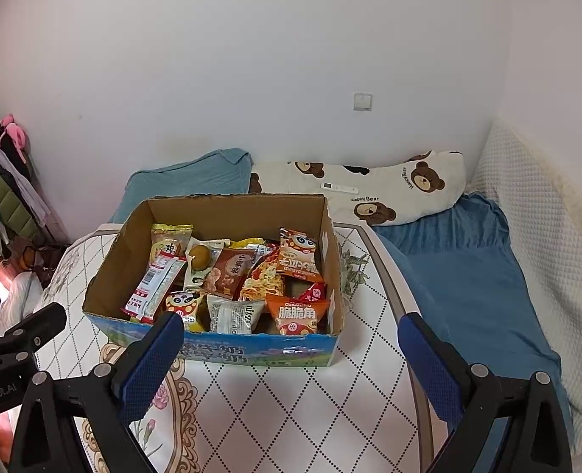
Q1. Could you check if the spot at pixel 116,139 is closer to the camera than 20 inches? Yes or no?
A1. No.

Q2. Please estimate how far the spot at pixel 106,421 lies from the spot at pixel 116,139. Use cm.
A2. 146.2

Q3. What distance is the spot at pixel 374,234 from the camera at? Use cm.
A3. 54.3

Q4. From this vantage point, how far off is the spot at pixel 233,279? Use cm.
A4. 36.7

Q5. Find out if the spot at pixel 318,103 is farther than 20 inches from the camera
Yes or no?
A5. Yes.

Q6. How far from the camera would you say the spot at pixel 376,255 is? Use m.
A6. 0.470

